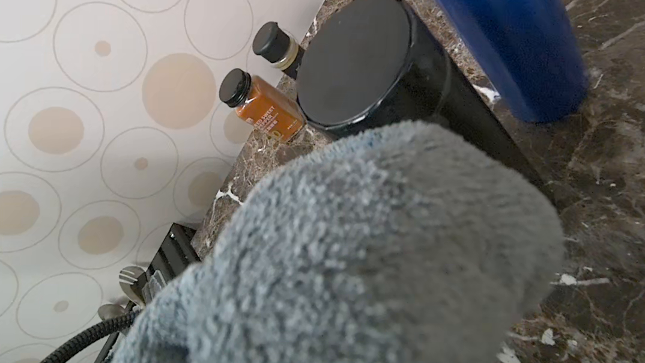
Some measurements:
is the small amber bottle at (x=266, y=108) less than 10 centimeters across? Yes.
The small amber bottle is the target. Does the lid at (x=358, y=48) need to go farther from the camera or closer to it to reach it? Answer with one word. Farther.
